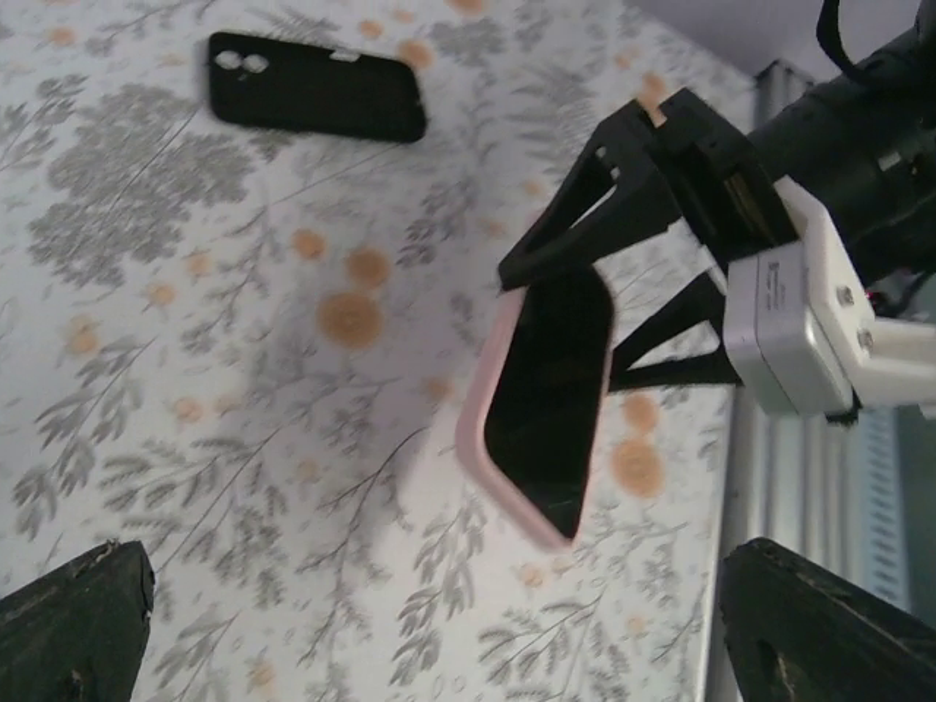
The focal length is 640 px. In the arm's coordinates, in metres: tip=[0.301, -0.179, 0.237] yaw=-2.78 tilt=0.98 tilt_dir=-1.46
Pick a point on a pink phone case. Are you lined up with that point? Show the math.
Pink phone case: pixel (481, 468)
Where the gripper would land, going straight down: (263, 653)
Error right in the picture: about 0.056 m
Error up in the picture: about 0.055 m
Picture right, in the arm's axes = (cos(yaw), sin(yaw)) = (cos(-2.78), sin(-2.78)) = (-0.935, -0.354)
Picture up, in the arm's axes = (-sin(yaw), cos(yaw)) = (0.354, -0.935)
Move = error right * picture right + error up * picture up = 0.056 * (-0.935, -0.354) + 0.055 * (0.354, -0.935) = (-0.033, -0.071) m
Goal = tip + move = (0.301, -0.179) + (-0.033, -0.071) = (0.268, -0.250) m
Distance to move = sqrt((-0.033)^2 + (-0.071)^2) = 0.078 m
Lined up (within 0.02 m)? 0.078 >= 0.02, so no
